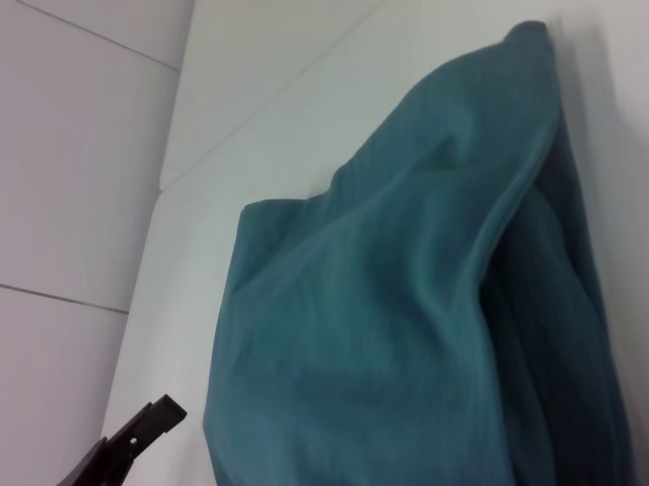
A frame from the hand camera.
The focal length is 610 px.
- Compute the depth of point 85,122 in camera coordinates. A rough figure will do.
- 89 cm
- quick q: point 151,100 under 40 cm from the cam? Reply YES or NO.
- NO
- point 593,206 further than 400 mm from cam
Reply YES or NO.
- NO
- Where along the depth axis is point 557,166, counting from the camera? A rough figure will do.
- 25 cm
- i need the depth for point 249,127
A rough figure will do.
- 63 cm
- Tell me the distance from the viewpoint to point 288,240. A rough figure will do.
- 40 cm
